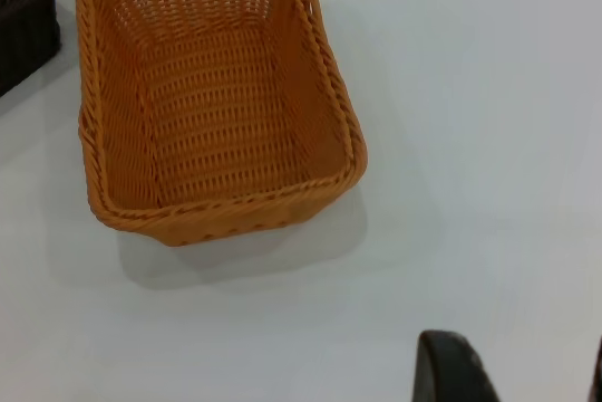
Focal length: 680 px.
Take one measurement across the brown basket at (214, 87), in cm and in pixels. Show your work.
Actual size ≈ 19.8 cm
Edge pixels: (82, 105), (334, 60)
Size in pixels = √((334 - 82)² + (105 - 60)²) = 256 px
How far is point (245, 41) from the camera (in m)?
0.66
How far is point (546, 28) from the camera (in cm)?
64.6
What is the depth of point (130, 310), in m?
0.52
